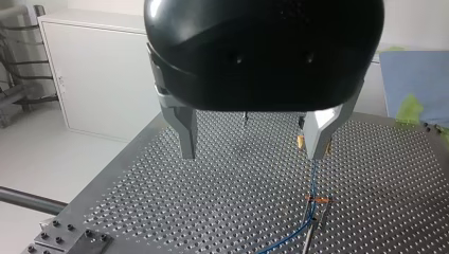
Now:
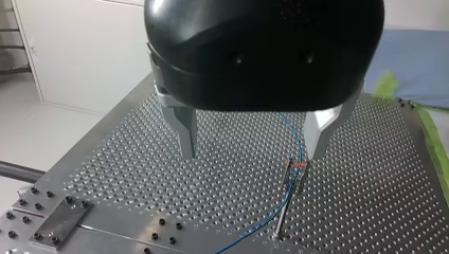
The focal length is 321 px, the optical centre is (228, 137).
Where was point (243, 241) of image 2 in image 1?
out of view
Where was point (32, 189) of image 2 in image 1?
[53, 222]
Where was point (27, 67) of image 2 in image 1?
[54, 96]
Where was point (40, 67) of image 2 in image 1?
[67, 96]
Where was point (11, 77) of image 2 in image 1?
[39, 106]
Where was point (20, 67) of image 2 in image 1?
[48, 96]
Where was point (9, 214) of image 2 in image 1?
[30, 248]
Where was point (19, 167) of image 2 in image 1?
[43, 199]
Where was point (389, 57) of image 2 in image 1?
[412, 80]
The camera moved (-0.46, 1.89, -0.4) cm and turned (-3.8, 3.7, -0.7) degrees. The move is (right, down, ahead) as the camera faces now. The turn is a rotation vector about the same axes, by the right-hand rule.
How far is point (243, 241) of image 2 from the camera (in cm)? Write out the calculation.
Match in image 1: out of view, so can't triangulate
Depth ≈ 53.8 cm
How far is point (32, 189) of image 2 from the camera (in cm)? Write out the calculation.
Match in image 1: (53, 222)
Lens distortion: small
Corrected for the turn = (53, 222) rotated by (3.8, -3.7, 0.7) degrees = (27, 200)
Parallax in y = 200 - 189 = 11 px
Pixels from centre = 200 - 137 = 63 px
Depth = (focal length × move down - pixels from centre × move ahead) / parallax = (321 × 1.89 - 63 × (-0.4)) / 11 = (606.69 - (-25.2)) / 11 = 631.89 / 11 = 57.4 cm
